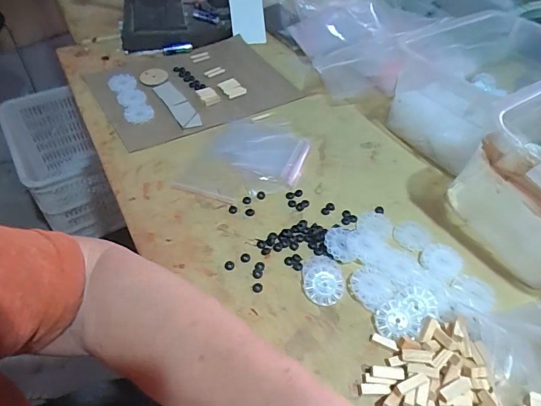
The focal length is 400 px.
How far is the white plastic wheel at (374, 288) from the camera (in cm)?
39.6
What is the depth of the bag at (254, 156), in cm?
53.2
